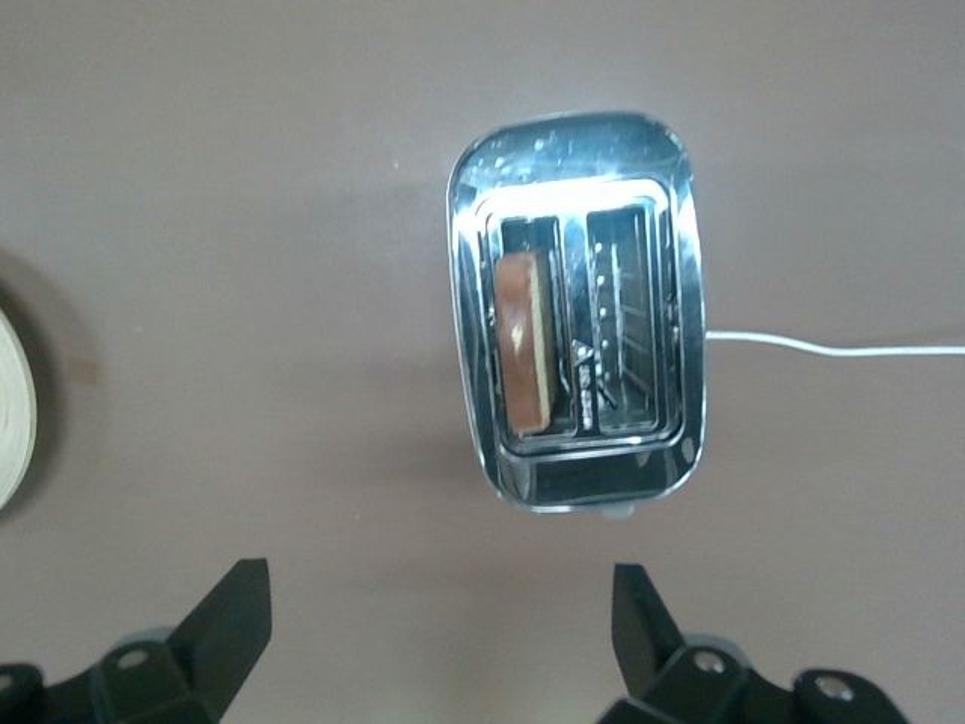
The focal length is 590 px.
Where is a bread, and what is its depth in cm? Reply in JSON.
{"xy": [523, 309], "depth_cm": 31.8}
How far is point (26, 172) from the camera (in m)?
0.54
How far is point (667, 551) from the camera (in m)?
0.58
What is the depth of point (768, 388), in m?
0.55
